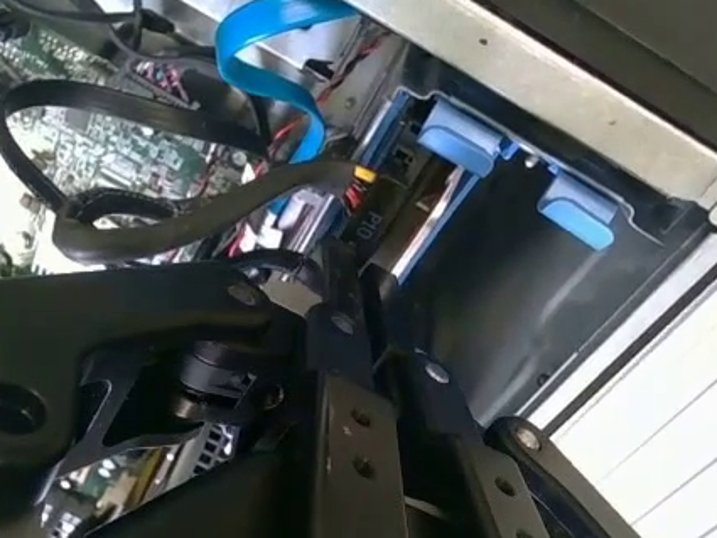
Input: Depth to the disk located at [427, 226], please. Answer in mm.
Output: 158
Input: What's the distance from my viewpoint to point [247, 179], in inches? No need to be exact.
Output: 12
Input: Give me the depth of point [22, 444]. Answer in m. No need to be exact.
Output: 0.07
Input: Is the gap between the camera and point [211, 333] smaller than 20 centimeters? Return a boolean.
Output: True
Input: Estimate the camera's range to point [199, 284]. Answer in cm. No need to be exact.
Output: 11
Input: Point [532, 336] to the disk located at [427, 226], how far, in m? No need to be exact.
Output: 0.05
